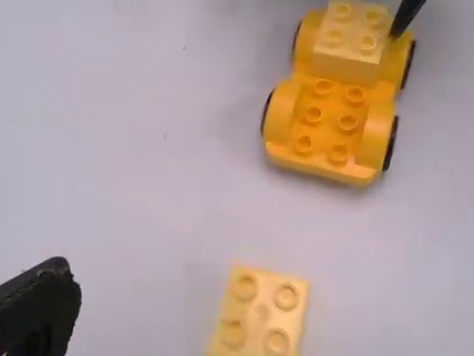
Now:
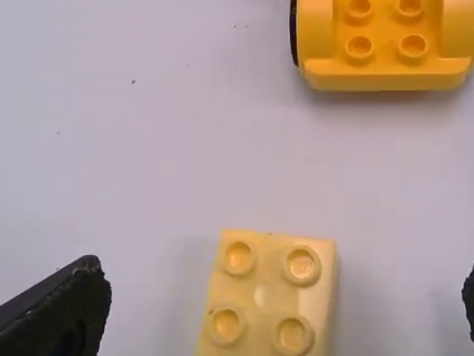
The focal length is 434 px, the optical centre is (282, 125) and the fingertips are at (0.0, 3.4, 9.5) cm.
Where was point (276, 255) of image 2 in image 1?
[271, 287]
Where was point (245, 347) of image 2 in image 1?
[245, 348]
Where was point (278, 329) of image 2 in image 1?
[268, 338]
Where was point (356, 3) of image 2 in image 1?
[311, 110]
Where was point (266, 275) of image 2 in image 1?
[263, 300]
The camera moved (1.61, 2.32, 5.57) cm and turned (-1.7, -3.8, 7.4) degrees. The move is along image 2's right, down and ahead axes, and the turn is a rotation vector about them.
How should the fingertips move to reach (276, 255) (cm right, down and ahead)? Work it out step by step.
Same point in image 1: (271, 287)
Lens distortion: small
With the camera's turn undone = (271, 287) rotated by (1.7, 3.8, -7.4) degrees = (320, 271)
Parallax in x = 320 - 276 = 44 px
Pixels from centre = 320 - 282 = 38 px
Depth = (focal length * move right - pixels from centre * move ahead) / parallax = (434 * 1.61 - 38 * 5.57) / 44 = (698.74 - 211.66) / 44 = 487.08 / 44 = 11.1 cm
Right of the camera = (x - centre x) * depth / focal length = (276 - 282) * 11.1 / 434 = -0.2 cm
Down from the camera = (y - centre y) * depth / focal length = (255 - 125) * 11.1 / 434 = 3.3 cm
From the fingertips = (right, down, depth) - fingertips = (-0.2, 3.3, 11.1) - (0.0, 3.4, 9.5) = (-0.2, -0.1, 1.6) cm
Between the fingers? no
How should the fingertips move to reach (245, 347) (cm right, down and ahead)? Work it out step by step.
Same point in image 1: (245, 348)
Lens distortion: small
With the camera's turn undone = (245, 348) rotated by (1.7, 3.8, -7.4) degrees = (302, 333)
Parallax in x = 302 - 245 = 57 px
Pixels from centre = 302 - 282 = 20 px
Depth = (focal length * move right - pixels from centre * move ahead) / parallax = (434 * 1.61 - 20 * 5.57) / 57 = (698.74 - 111.4) / 57 = 587.34 / 57 = 10.3 cm
Right of the camera = (x - centre x) * depth / focal length = (245 - 282) * 10.3 / 434 = -0.9 cm
Down from the camera = (y - centre y) * depth / focal length = (347 - 125) * 10.3 / 434 = 5.3 cm
From the fingertips = (right, down, depth) - fingertips = (-0.9, 5.3, 10.3) - (0.0, 3.4, 9.5) = (-0.9, 1.9, 0.8) cm
Between the fingers? no
